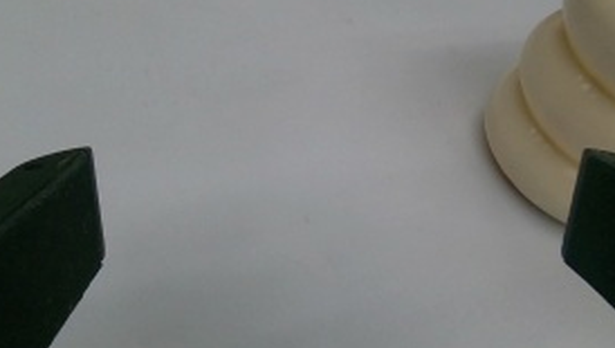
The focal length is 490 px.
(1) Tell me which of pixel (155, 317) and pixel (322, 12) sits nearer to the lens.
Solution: pixel (155, 317)
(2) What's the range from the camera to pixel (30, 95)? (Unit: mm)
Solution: 208
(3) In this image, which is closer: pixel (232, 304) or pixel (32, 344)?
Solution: pixel (32, 344)
